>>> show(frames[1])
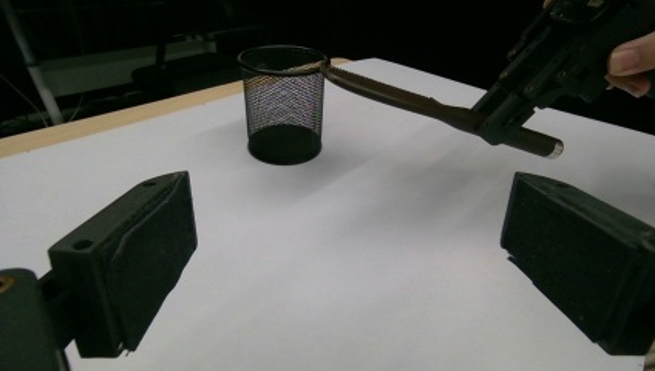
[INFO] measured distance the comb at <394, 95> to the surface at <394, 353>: 173 millimeters
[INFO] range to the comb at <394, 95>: 247 millimeters
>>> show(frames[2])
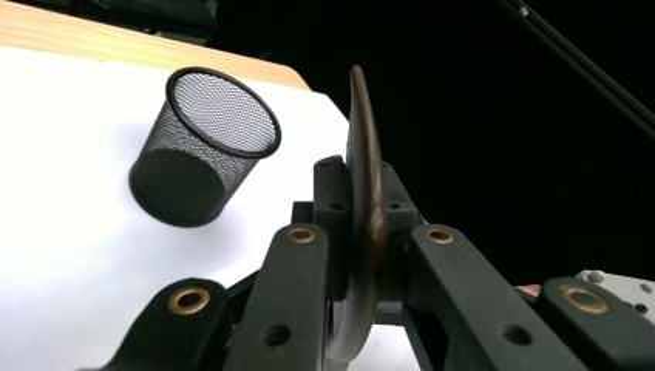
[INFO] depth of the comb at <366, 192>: 82 millimeters
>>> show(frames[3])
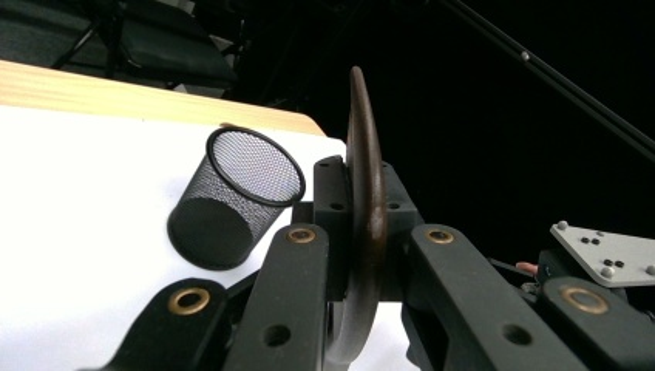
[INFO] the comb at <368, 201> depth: 80 millimeters
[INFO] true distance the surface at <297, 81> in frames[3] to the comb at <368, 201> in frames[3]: 1522 millimeters
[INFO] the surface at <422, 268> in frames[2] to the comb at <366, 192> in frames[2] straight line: 22 millimeters
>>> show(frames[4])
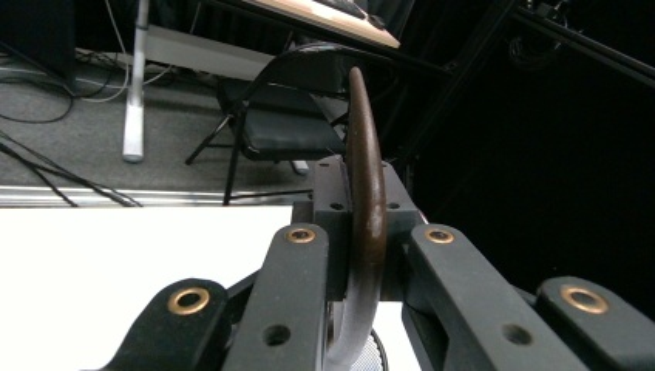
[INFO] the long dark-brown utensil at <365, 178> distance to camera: 84 millimeters
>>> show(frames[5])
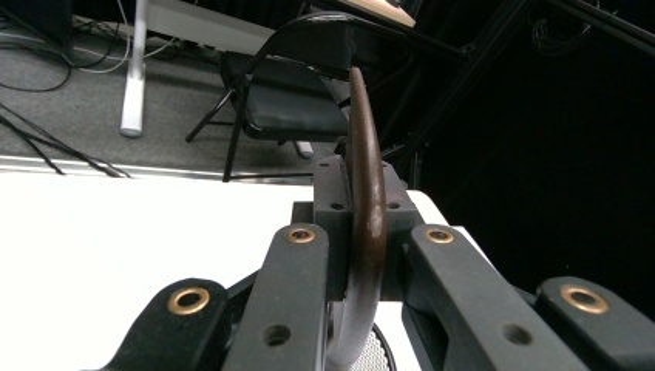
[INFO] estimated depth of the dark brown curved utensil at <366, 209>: 80 millimeters
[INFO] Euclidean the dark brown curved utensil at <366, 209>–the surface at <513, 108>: 1303 millimeters
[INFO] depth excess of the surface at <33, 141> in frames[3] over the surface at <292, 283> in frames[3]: 218 millimeters
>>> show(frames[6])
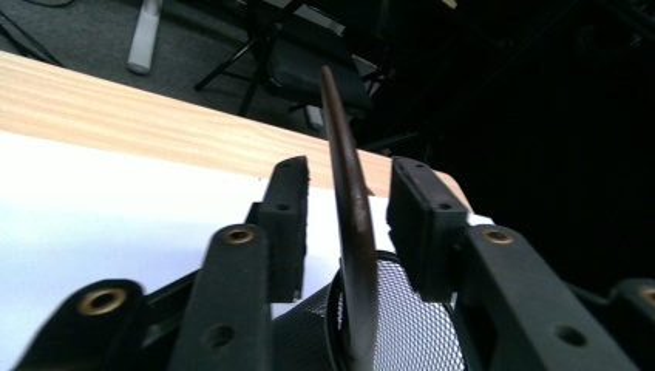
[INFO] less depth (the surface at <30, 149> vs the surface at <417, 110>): the surface at <30, 149>
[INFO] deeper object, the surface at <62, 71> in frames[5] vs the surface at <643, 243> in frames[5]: the surface at <62, 71> in frames[5]
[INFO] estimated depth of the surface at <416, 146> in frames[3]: 1301 millimeters
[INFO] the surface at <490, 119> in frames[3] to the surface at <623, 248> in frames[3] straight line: 1010 millimeters
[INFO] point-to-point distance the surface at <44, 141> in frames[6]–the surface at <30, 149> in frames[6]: 10 millimeters
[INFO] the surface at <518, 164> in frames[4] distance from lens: 1182 millimeters
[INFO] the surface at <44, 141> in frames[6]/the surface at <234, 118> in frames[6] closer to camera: the surface at <44, 141> in frames[6]
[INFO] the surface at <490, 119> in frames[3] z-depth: 1126 millimeters
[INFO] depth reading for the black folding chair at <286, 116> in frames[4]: 1152 millimeters
